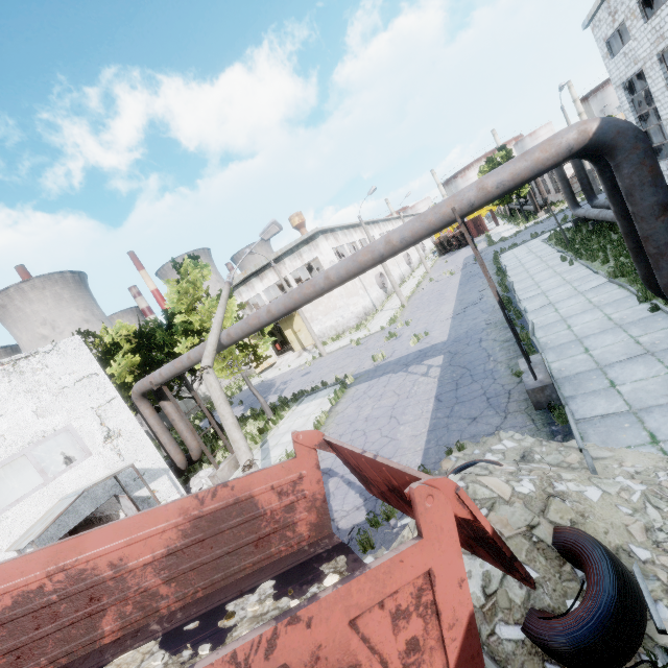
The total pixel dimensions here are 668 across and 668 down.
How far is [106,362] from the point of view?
63.5 ft

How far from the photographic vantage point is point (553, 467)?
616cm

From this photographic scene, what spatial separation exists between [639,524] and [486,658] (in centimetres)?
269

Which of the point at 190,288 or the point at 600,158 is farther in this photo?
the point at 190,288

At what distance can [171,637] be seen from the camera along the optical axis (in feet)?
13.1

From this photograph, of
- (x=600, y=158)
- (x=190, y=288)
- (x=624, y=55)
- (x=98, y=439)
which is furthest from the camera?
(x=624, y=55)

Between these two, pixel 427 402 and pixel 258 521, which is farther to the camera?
pixel 427 402

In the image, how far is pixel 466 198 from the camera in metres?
7.07

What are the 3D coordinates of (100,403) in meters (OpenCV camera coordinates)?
(-8.71, 2.59, 12.48)

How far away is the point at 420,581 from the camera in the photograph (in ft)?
8.82

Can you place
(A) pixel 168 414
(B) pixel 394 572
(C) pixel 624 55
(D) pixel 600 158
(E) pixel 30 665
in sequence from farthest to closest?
(C) pixel 624 55, (A) pixel 168 414, (D) pixel 600 158, (E) pixel 30 665, (B) pixel 394 572

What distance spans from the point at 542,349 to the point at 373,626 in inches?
406

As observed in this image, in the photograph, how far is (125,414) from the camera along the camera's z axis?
1302cm

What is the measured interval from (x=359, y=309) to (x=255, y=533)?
93.0 feet

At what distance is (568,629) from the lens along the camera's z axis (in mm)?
3484

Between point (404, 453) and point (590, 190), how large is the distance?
24.0m

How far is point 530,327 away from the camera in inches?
474

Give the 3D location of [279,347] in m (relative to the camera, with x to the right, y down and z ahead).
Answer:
(-7.80, 1.86, 47.56)

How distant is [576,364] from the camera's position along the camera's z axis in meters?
8.82

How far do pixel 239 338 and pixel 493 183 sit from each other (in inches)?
320

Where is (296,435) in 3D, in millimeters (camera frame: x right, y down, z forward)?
(-599, 1645, 5398)

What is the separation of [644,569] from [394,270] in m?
45.2

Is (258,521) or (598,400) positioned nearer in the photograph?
(258,521)
